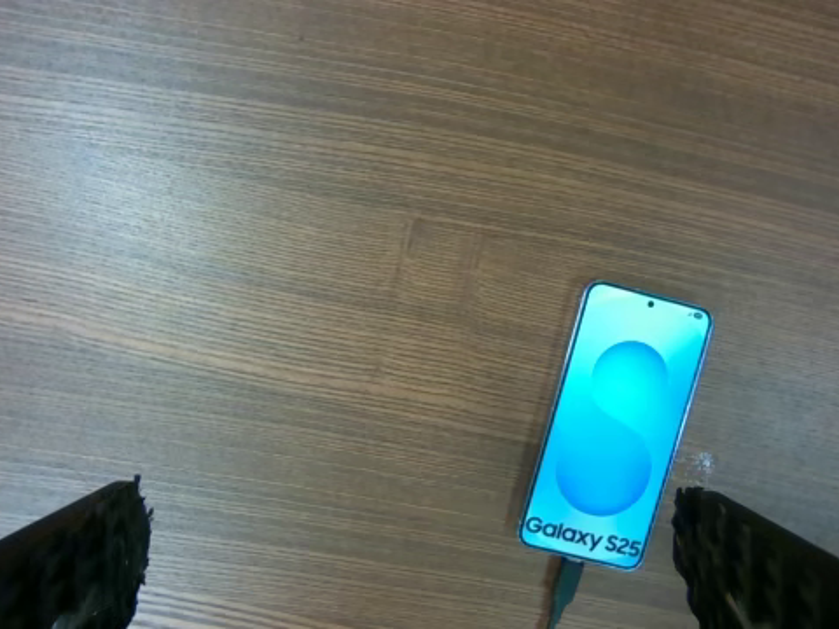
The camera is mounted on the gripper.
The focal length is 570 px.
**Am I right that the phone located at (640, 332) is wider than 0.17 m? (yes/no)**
No

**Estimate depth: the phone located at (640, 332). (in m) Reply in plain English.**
The depth of the phone located at (640, 332) is 0.296 m.

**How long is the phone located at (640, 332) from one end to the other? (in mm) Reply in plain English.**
Measured along its longest side, the phone located at (640, 332) is about 145 mm.

